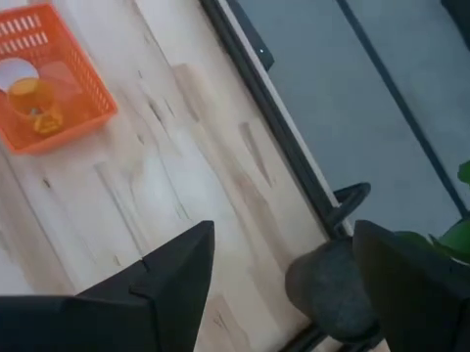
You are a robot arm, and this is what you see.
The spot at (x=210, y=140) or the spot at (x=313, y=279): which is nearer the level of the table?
The spot at (x=210, y=140).

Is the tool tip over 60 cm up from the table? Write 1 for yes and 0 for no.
0.

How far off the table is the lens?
41.4 cm.

